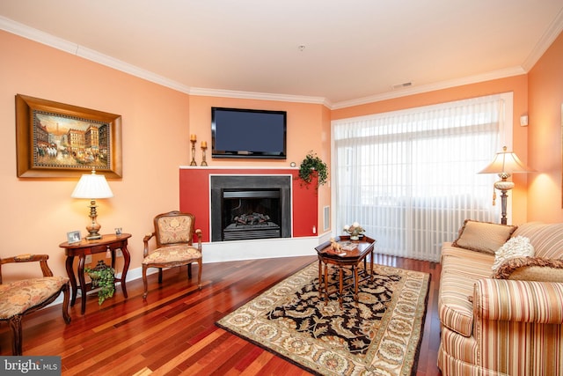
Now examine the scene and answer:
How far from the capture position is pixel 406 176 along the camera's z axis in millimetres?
4004

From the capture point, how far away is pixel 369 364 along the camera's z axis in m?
1.66

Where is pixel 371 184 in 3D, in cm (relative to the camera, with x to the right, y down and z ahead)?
(163, -6, 432)

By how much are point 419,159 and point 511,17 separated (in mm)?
2007

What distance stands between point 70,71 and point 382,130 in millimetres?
4395

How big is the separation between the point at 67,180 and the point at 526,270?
4016 mm

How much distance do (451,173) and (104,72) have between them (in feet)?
16.3

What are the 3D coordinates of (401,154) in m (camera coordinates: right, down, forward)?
(2.02, -0.56, 4.03)

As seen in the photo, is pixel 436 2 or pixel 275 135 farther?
pixel 275 135

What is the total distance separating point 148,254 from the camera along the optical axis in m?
2.87

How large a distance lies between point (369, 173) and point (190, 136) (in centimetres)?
317

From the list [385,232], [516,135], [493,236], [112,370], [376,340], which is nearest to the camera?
[112,370]

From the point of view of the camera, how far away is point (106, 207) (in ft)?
9.68

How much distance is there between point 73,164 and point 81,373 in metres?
2.10

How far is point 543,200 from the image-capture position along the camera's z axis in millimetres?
2781

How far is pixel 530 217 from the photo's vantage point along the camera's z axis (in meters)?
3.11

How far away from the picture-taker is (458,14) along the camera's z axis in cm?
219

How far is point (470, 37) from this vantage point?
2537 mm

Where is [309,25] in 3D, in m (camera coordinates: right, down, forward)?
(0.27, -1.59, 2.36)

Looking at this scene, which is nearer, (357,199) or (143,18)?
(143,18)

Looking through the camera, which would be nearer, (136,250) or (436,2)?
(436,2)

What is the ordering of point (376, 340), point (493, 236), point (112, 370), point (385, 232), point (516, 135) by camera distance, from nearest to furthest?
point (112, 370) < point (376, 340) < point (493, 236) < point (516, 135) < point (385, 232)

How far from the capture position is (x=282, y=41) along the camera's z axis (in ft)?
8.58
